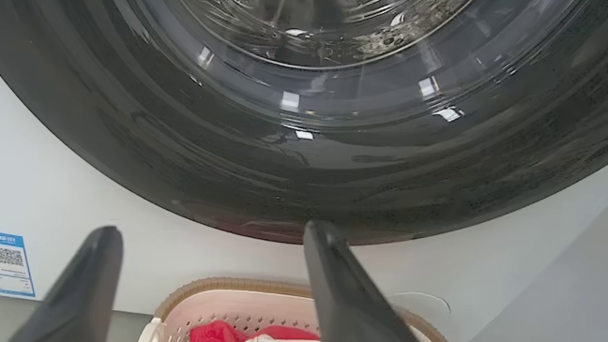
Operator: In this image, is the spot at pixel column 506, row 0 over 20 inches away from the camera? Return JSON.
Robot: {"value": false}
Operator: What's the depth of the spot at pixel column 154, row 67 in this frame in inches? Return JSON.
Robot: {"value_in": 12.3}
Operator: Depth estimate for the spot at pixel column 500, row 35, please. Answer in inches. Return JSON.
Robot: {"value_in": 13.8}
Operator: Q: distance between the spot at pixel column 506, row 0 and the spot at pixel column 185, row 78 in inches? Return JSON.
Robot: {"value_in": 9.1}
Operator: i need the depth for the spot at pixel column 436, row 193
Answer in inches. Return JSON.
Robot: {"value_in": 15.2}
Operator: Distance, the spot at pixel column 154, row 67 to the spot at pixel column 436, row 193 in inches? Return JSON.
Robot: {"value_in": 9.5}
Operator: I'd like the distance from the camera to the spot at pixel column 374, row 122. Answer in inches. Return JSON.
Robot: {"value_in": 14.8}
